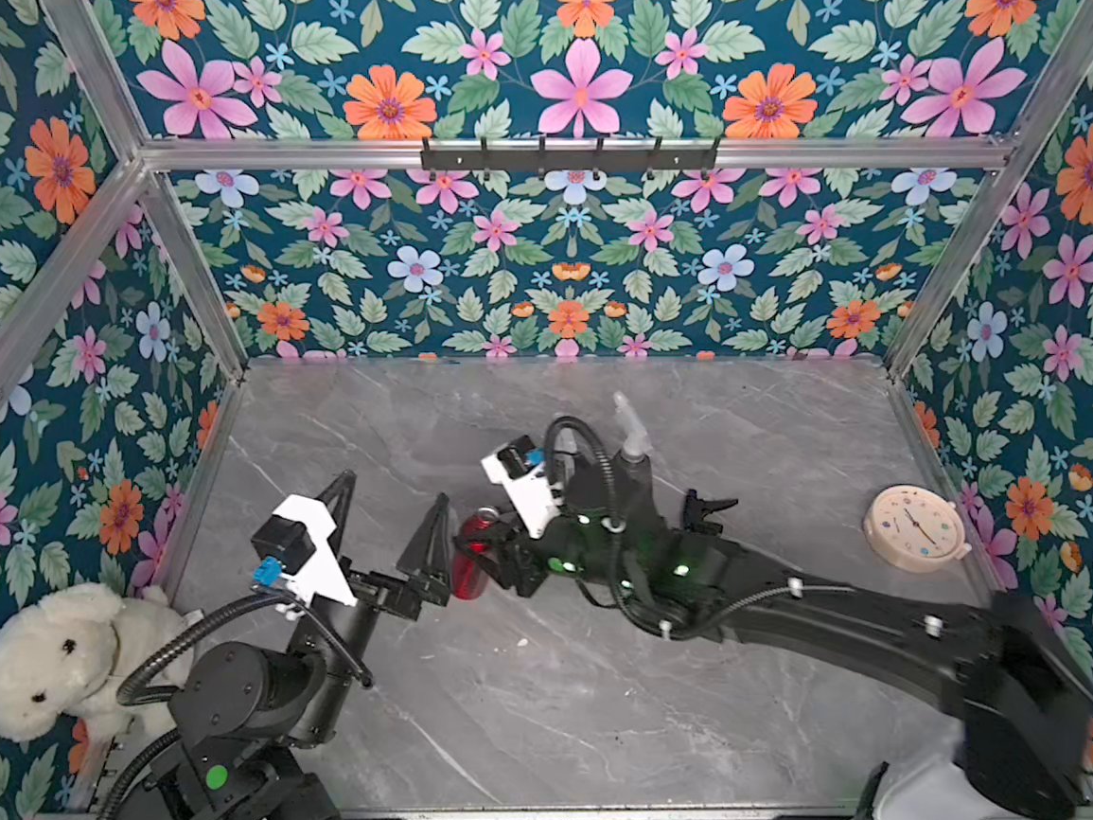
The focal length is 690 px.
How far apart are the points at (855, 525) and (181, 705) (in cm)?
90.5
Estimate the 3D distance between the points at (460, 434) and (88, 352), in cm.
52.6
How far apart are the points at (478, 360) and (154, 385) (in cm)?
52.2
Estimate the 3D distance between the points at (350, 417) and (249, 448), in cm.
16.6
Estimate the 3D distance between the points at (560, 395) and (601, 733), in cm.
54.8
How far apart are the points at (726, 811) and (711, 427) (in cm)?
56.8
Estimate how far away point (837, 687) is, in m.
0.872
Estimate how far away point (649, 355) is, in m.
1.259
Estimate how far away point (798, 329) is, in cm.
122.5
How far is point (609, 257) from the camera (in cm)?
111.0
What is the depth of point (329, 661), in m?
0.514
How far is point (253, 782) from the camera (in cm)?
49.2
